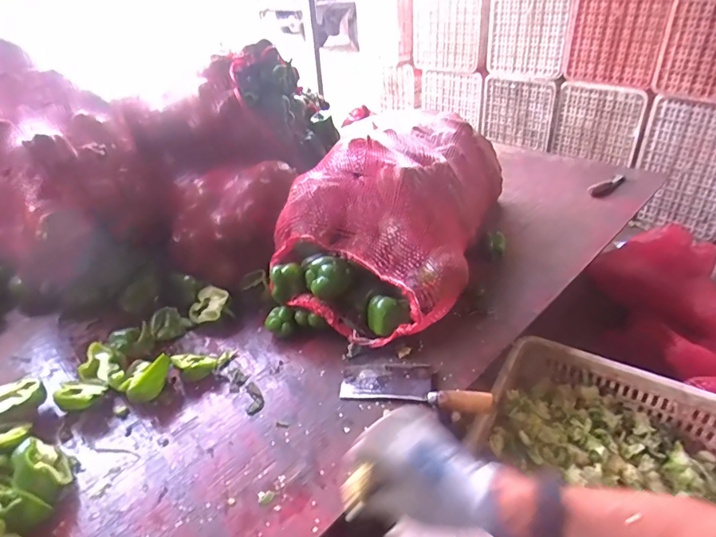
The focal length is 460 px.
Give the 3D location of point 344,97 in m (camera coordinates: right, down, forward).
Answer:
(-0.077, -1.002, 2.701)

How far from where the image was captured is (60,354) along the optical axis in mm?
965

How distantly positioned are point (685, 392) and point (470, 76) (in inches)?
63.99

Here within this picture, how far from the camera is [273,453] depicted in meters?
0.715

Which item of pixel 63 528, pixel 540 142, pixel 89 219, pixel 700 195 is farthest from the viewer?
pixel 540 142

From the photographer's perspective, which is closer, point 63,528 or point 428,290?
point 63,528

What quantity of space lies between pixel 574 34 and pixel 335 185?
1.455 m

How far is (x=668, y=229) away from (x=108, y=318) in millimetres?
1911

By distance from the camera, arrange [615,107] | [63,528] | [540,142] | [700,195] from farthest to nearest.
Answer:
[540,142] → [615,107] → [700,195] → [63,528]

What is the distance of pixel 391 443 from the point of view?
0.460 metres

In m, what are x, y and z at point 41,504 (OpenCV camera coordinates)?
(-0.432, 0.323, 0.630)

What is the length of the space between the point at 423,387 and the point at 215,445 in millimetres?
357

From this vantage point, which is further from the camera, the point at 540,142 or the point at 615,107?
the point at 540,142

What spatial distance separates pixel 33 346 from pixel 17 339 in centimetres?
5.6

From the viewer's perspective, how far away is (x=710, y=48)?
1.793 m

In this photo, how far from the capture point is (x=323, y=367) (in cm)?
87.9

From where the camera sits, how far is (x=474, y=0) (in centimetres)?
206.0

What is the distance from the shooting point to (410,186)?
2.979ft

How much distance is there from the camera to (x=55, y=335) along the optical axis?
1.013 metres

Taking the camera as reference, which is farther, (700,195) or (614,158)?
(614,158)

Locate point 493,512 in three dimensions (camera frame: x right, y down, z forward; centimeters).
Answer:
(12.3, 22.2, 41.8)

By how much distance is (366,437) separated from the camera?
469 mm

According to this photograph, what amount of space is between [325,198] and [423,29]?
1.682m
